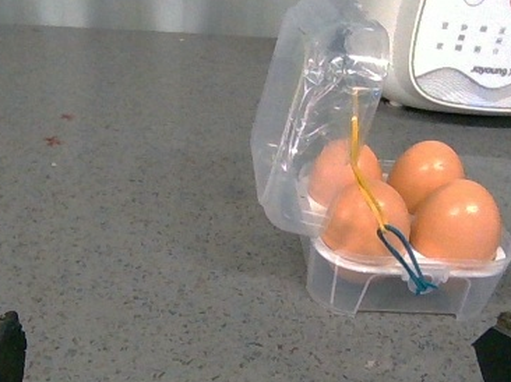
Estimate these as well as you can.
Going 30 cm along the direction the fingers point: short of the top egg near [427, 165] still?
No.

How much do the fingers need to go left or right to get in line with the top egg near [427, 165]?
Right 11.2 cm.

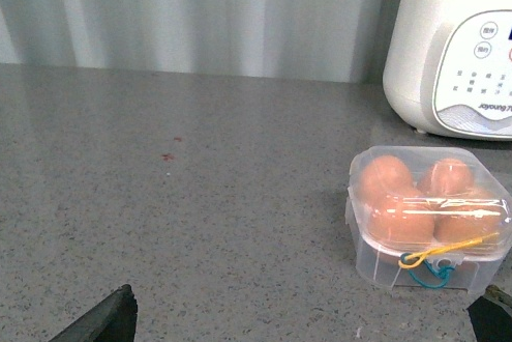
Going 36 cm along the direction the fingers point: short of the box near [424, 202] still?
No.

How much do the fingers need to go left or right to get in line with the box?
Right 9.0 cm.

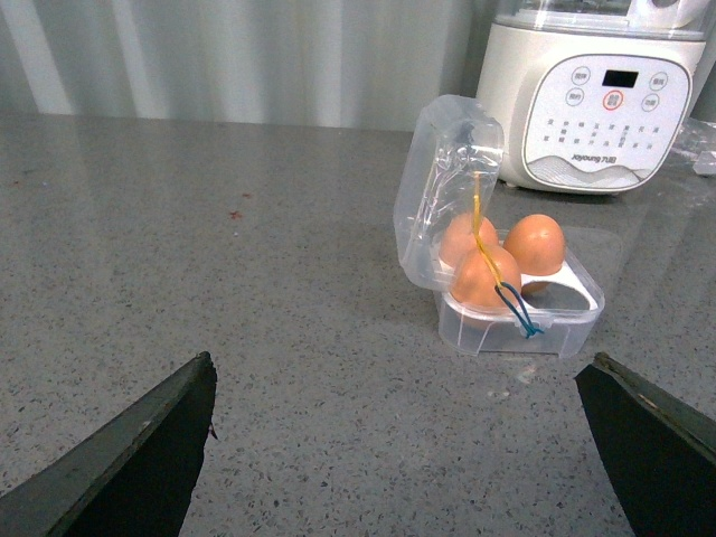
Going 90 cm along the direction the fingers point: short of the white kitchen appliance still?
No.

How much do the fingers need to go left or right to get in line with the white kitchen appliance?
Right 20.8 cm.

